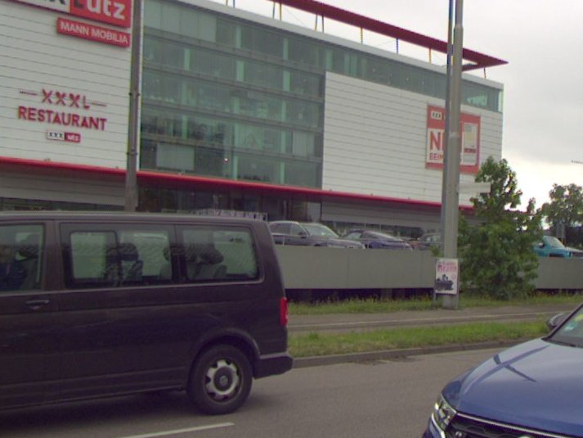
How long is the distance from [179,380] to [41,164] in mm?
63869

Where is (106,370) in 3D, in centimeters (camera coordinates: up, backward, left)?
(-132, -732, 166)

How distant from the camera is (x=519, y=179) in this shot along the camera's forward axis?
24.5 m

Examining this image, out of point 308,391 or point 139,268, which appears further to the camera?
point 308,391

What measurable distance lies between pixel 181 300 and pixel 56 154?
7069 centimetres

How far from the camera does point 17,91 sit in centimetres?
7300

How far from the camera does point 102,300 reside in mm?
7330

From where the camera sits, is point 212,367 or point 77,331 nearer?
point 77,331

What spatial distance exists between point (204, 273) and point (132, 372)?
4.71 ft

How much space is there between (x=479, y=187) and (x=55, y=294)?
14.5m

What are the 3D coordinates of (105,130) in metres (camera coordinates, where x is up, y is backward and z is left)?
(8.01, -78.33, 17.67)

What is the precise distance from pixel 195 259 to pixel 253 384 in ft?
4.93

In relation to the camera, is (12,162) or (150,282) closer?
(150,282)

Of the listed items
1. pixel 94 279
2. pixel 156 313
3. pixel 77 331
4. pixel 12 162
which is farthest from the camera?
pixel 12 162

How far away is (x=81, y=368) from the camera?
23.5 ft

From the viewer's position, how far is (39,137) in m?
74.2

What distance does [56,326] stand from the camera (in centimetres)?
708

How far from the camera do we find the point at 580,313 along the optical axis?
4766 mm

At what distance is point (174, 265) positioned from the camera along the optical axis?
7.88m

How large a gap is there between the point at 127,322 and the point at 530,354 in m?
4.31

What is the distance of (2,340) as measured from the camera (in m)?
6.79

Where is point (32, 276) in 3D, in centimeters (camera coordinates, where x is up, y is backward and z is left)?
(-49, -718, 226)

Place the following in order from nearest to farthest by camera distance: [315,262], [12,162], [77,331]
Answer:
[77,331] < [315,262] < [12,162]
